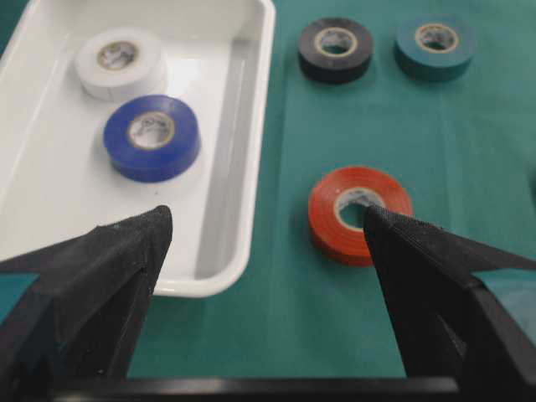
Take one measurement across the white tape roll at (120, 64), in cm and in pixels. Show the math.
Real span ≈ 7.5 cm
Endpoints: (79, 75), (162, 54)
Span in pixels = √((162 − 79)² + (75 − 54)²) = 86 px
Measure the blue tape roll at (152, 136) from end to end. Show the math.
Real span ≈ 7.2 cm
Endpoints: (106, 148), (197, 129)
Span in pixels = √((197 − 106)² + (148 − 129)²) = 93 px
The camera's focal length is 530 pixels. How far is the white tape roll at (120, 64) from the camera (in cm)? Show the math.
Distance = focal length × real span ÷ span in pixels = 530 × 7.5 ÷ 86 = 46.2 cm
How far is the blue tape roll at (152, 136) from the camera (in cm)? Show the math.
Distance = focal length × real span ÷ span in pixels = 530 × 7.2 ÷ 93 = 41.0 cm
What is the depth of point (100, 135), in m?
0.45
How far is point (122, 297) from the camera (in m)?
0.14
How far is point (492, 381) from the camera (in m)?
0.09
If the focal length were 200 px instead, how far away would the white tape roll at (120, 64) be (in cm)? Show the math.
Distance = focal length × real span ÷ span in pixels = 200 × 7.5 ÷ 86 = 17.4 cm
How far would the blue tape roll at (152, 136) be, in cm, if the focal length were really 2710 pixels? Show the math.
Distance = focal length × real span ÷ span in pixels = 2710 × 7.2 ÷ 93 = 209.8 cm
